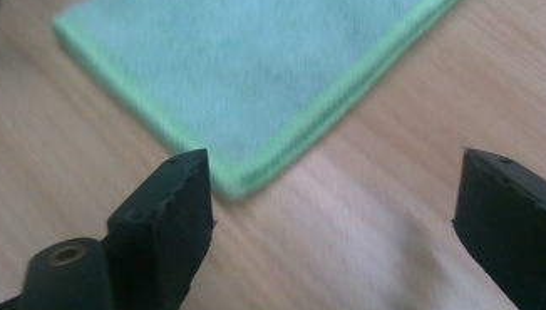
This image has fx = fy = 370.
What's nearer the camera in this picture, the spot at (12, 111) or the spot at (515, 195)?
the spot at (515, 195)
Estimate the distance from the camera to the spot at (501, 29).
15.6cm
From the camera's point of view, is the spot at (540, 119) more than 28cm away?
no
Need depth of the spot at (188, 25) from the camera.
16.7cm
